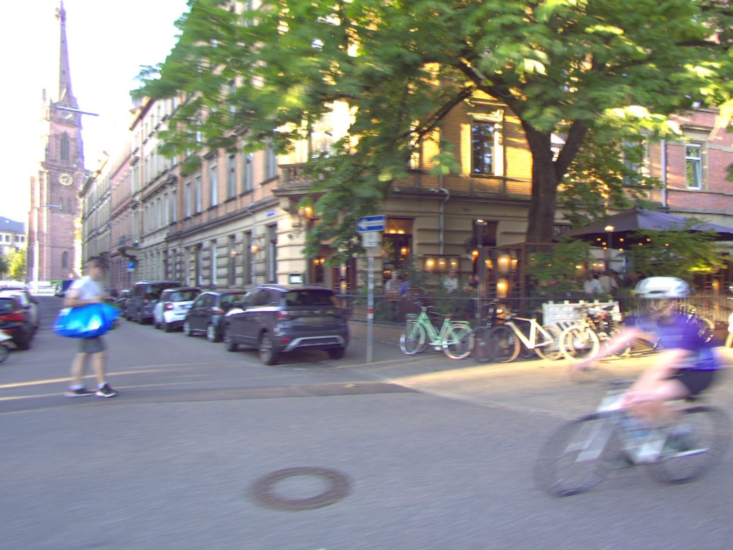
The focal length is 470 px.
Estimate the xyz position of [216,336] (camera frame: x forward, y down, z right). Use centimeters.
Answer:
(1419, 177, -453)

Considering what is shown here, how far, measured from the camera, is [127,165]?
144 ft

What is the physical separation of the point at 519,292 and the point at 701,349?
8.59 metres

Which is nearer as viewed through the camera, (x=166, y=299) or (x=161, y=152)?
(x=161, y=152)

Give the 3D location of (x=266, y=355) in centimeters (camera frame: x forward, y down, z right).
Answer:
(901, 149, -192)

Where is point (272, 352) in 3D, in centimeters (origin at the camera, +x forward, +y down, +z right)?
(884, 140, -177)

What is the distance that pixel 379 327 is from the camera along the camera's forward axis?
1222 cm

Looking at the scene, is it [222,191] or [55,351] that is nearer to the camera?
[55,351]

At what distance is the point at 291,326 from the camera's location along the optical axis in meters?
9.06

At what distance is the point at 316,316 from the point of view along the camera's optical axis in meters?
9.32

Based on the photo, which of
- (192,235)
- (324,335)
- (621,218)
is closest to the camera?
(324,335)

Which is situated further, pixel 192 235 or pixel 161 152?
pixel 192 235

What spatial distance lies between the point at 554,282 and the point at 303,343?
569 cm

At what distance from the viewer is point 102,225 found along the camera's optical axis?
182ft

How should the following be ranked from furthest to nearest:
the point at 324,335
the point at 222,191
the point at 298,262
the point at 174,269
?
the point at 174,269 → the point at 222,191 → the point at 298,262 → the point at 324,335

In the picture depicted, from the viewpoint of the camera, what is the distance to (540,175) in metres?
11.3

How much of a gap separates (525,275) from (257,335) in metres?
7.22

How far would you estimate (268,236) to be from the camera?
18463mm

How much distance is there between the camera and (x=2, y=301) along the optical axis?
39.1 feet

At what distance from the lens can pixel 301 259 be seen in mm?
16603

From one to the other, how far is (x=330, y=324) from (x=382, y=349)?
4.66 ft

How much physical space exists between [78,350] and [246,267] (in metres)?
14.4

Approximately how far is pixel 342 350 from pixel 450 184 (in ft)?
30.7
